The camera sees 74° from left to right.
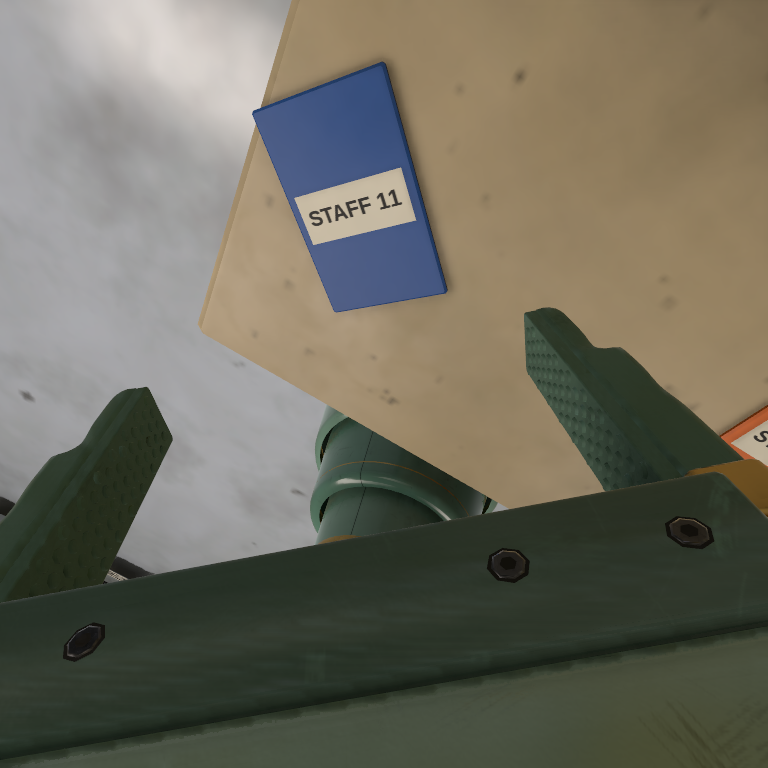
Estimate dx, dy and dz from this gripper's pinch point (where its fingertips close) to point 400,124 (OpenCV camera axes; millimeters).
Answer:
(19, -89, 25)

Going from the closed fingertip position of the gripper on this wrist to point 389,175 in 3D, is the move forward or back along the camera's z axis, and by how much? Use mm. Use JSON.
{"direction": "forward", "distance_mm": 35}

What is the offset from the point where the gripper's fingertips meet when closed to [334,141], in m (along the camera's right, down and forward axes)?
(-0.005, -0.087, 0.033)

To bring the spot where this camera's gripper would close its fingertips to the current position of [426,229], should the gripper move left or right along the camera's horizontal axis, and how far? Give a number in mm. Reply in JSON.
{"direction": "right", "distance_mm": 29}

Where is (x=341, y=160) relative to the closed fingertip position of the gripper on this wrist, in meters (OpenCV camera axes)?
(-0.003, -0.082, 0.037)

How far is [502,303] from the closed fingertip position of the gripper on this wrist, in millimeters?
91

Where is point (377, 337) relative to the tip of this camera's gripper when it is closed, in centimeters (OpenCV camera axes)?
(1.0, -2.0, 8.5)

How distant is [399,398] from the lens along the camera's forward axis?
0.257 m

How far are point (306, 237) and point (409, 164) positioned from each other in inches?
2.12

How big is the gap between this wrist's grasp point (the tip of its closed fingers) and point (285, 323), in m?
0.105

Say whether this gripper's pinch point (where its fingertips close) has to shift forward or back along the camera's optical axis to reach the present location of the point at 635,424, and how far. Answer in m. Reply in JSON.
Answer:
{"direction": "back", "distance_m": 0.057}

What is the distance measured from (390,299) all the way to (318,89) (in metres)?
0.083

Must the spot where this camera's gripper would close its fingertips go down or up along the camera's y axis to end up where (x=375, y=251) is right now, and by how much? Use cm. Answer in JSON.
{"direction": "up", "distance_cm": 5.3}

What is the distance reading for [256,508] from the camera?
1.969 m

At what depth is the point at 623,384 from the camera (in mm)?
105

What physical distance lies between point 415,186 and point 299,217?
5.1cm

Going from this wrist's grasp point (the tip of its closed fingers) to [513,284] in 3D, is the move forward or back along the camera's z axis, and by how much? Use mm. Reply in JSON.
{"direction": "forward", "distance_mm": 52}

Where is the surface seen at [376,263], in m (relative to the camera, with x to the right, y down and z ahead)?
(-0.003, -0.050, 0.211)

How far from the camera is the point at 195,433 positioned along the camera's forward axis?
1.782 meters

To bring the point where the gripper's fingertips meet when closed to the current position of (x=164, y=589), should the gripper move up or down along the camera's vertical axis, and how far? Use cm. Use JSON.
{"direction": "down", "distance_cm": 2.8}
